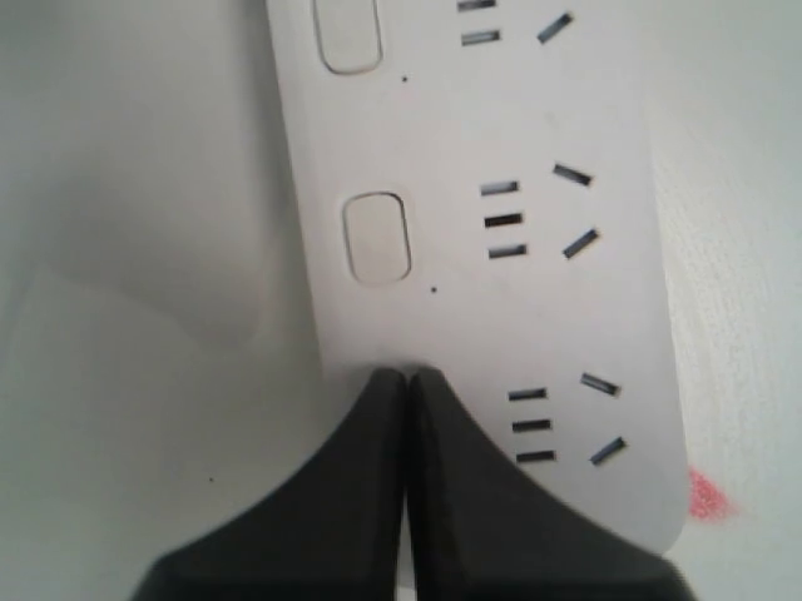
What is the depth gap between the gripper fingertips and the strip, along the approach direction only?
1.1cm
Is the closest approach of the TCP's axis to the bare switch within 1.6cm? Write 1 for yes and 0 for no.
0
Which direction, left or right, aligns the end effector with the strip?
right
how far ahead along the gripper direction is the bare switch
1.6cm
